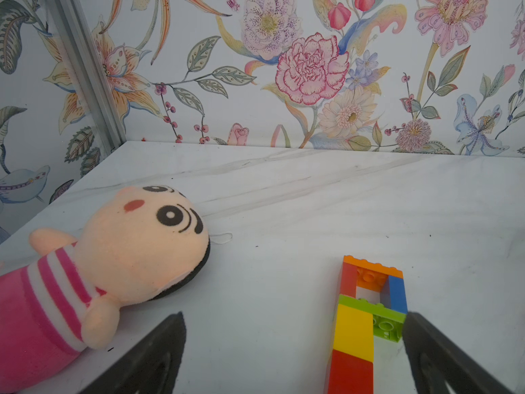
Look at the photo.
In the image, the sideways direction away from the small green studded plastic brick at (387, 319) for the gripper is left.
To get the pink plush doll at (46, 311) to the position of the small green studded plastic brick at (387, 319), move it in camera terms 0.255 m right, 0.029 m down and 0.047 m forward.
